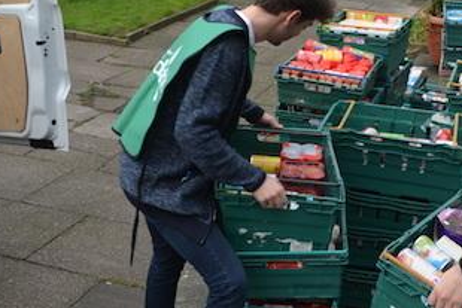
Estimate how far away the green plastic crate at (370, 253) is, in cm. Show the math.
Opposite edges: (347, 233), (402, 233)
Actual span ≈ 26.3 cm
Apparent span = 402 - 347 = 55 px
Focal length ≈ 800 px
Depth = focal length * actual span / apparent span = 800 * 26.3 / 55 = 382.5 cm
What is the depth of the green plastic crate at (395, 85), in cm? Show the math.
Opposite edges: (405, 58), (394, 105)
Actual span ≈ 33.7 cm
Apparent span = sqrt((405 - 394)^2 + (105 - 58)^2) = 48 px
Depth = focal length * actual span / apparent span = 800 * 33.7 / 48 = 561.7 cm
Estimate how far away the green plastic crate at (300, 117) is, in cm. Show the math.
Opposite edges: (274, 113), (325, 115)
Actual span ≈ 30.1 cm
Apparent span = sqrt((325 - 274)^2 + (115 - 113)^2) = 51 px
Depth = focal length * actual span / apparent span = 800 * 30.1 / 51 = 472.2 cm
